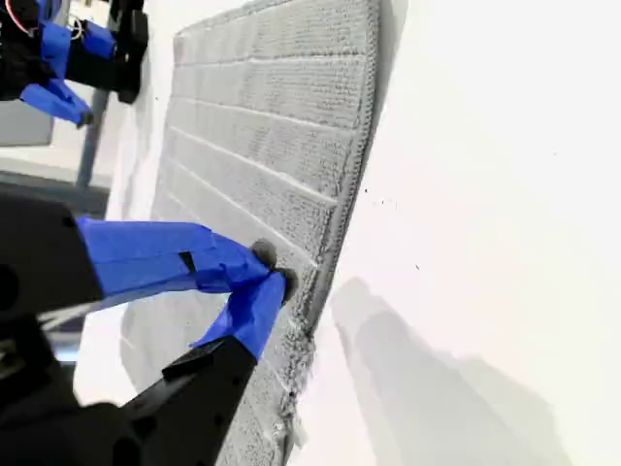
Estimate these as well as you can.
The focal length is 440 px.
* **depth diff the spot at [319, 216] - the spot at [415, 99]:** 32 mm
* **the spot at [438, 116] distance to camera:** 132 mm
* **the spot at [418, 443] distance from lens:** 125 mm
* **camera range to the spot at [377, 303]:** 148 mm
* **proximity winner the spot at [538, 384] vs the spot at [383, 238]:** the spot at [538, 384]
